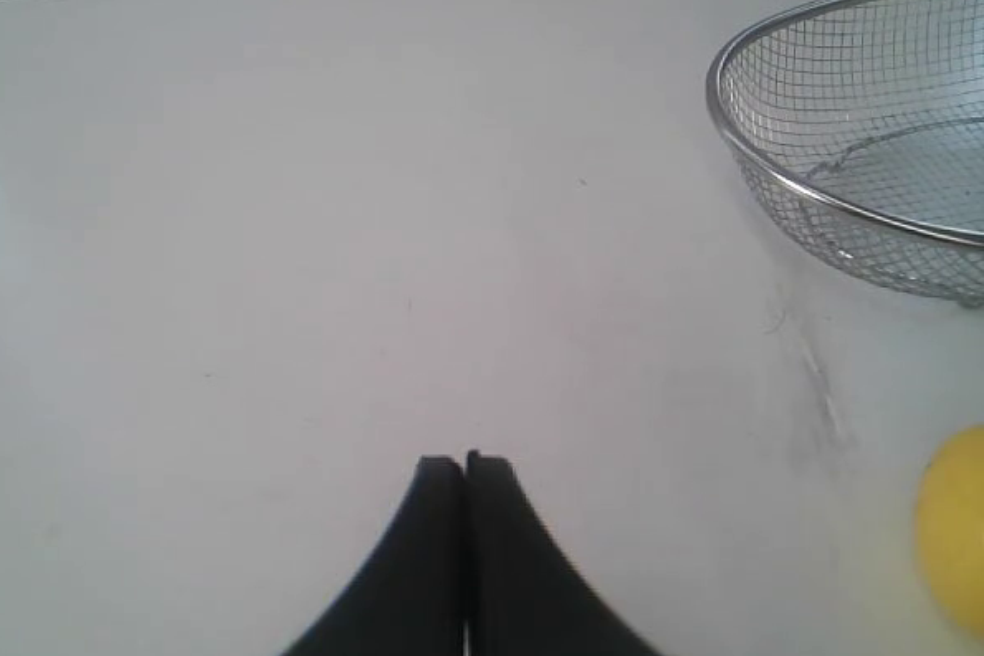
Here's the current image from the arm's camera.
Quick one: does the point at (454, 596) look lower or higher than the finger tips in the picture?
The point at (454, 596) is lower in the picture.
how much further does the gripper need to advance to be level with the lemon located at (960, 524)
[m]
The lemon located at (960, 524) is 0.084 metres ahead.
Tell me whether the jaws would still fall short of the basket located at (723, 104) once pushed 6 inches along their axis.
Yes
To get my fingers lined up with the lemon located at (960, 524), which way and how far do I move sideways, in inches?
Close to 5.3 inches right.
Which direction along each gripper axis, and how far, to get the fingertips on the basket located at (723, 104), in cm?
Shift 11.6 centimetres right, 2.6 centimetres up and 26.1 centimetres forward.
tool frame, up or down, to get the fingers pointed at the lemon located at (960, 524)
For pointing at the lemon located at (960, 524), the required vertical shift in the end effector's frame is down.
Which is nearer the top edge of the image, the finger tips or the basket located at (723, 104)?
The basket located at (723, 104) is closer to the top edge than the finger tips.
